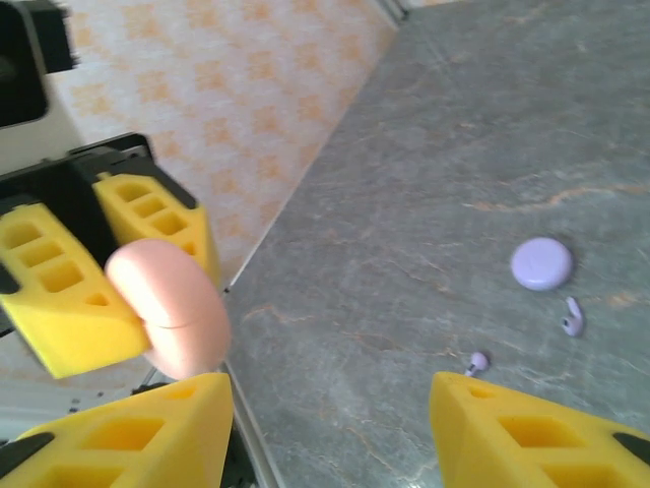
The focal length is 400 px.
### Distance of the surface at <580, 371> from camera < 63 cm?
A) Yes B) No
A) Yes

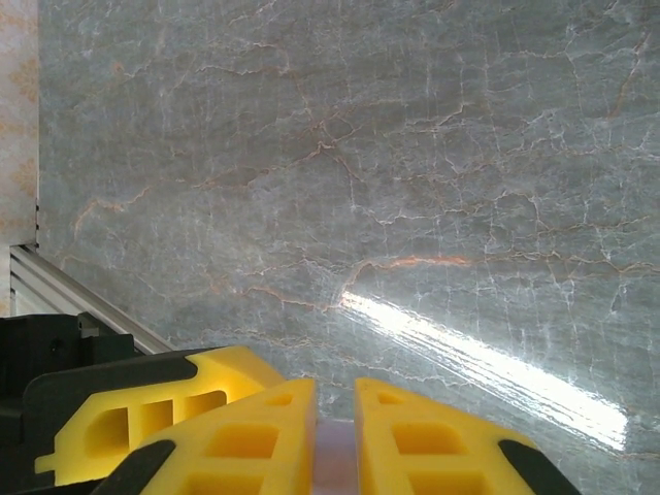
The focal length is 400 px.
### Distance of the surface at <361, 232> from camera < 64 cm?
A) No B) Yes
B) Yes

